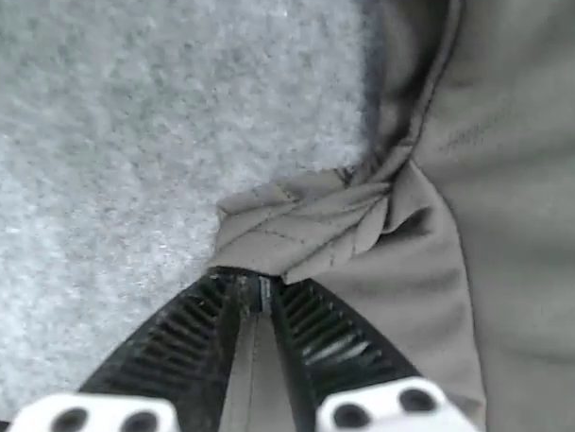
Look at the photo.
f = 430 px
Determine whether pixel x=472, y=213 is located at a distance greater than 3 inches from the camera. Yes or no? yes
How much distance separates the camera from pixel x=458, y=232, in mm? 121 millimetres
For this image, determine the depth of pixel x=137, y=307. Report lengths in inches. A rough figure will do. 5 inches
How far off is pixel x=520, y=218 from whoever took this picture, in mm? 115 millimetres
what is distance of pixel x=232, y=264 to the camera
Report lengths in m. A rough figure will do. 0.11 metres
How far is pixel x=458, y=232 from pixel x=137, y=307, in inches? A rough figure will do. 4 inches
